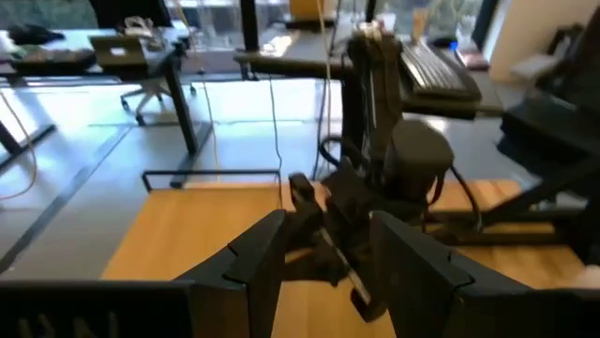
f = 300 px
(1) distance from camera to the surface at (390, 275)?
A) 0.3 ft
B) 0.5 ft
C) 1.1 ft
Solution: A
(2) The surface at (69, 218) from the surface at (334, 299), distance?
A) 12.4 ft
B) 3.3 ft
C) 6.3 ft
D) 1.7 ft
Solution: C
(3) Does the surface at (402, 32) appear deeper in the image than the surface at (334, 299)?
A) No
B) Yes
Solution: B
(4) Where along the depth axis is the surface at (546, 122), counting from the camera?
A) 1.0 ft
B) 3.9 ft
C) 1.6 ft
D) 2.5 ft
Solution: B
(5) Give the depth of the surface at (214, 111) relative to the camera.
A) 5.2 ft
B) 9.0 ft
C) 26.5 ft
D) 15.4 ft
Solution: B
(6) Quick one: depth of the surface at (69, 218)?
A) 5.8 ft
B) 3.2 ft
Solution: A
(7) Tell me the distance from the viewpoint to the surface at (124, 253).
A) 0.6 ft
B) 4.9 ft
C) 2.4 ft
D) 1.2 ft
Solution: D
